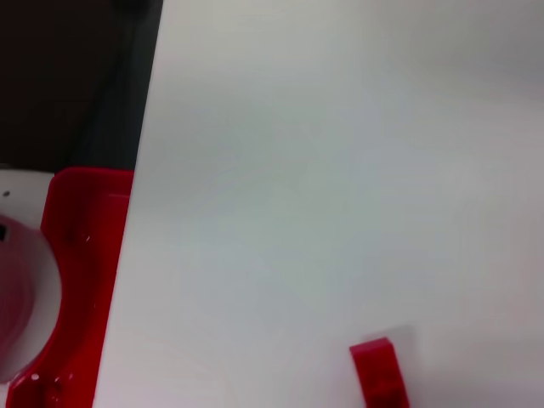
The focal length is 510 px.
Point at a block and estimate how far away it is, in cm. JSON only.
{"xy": [380, 372], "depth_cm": 19.6}
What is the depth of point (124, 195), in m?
0.781
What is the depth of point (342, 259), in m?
0.216
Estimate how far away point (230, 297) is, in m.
0.216
